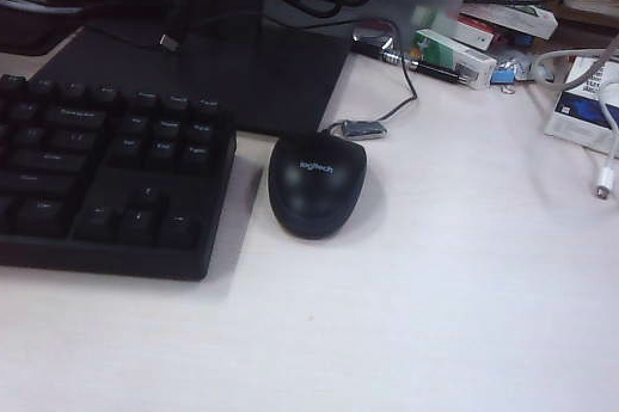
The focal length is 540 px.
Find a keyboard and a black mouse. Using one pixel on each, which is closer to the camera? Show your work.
Keyboard: at (57, 176), depth ≈ 28.7 cm
Black mouse: at (316, 167), depth ≈ 32.5 cm
Comparison: 28.7 < 32.5
Closer to the camera: keyboard
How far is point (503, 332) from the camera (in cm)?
28.6
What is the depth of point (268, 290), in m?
0.288
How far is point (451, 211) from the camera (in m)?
0.366
